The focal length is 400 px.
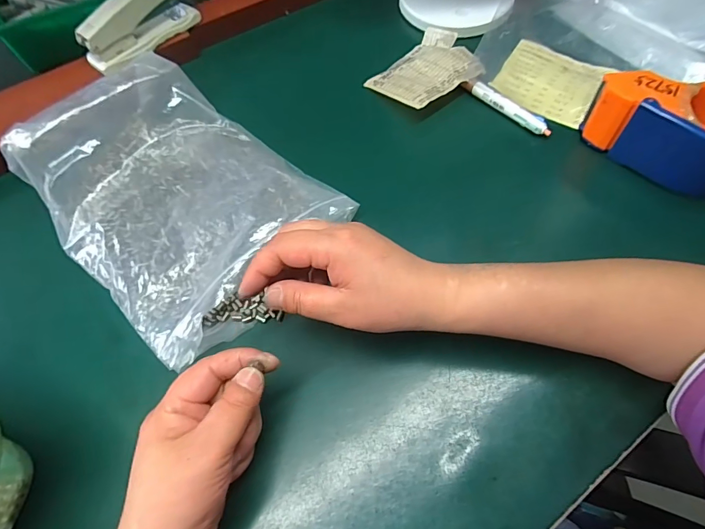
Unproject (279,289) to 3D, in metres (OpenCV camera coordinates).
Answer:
(-0.045, 0.017, 0.262)

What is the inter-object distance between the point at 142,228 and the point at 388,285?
24.5cm

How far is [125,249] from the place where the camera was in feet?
1.17

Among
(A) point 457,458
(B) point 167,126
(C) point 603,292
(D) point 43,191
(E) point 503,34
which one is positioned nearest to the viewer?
(C) point 603,292

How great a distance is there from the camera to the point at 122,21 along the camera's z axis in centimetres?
44.4

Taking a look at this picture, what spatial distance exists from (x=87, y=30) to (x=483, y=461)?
1.738 feet

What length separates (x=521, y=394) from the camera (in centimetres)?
27.2

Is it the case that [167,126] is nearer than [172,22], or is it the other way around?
[167,126]

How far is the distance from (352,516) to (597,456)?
6.54 inches

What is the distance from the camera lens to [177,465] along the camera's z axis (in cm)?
21.4

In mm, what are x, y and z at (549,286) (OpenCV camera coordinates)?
(123, 14, 241)

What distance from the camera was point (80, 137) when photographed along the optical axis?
1.204 feet

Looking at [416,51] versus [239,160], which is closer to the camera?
[239,160]

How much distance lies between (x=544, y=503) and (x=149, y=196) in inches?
15.89

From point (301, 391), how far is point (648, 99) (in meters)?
0.36

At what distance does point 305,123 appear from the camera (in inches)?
21.11

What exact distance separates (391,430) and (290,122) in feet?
1.34

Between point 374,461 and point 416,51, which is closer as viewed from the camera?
point 374,461

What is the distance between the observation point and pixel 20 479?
26.6 centimetres

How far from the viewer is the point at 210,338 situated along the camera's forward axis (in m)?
0.31

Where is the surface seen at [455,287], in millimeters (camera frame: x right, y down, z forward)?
(64, 15, 246)

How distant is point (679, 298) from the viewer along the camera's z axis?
0.726 ft

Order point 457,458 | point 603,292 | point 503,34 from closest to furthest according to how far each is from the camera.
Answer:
point 603,292 < point 457,458 < point 503,34
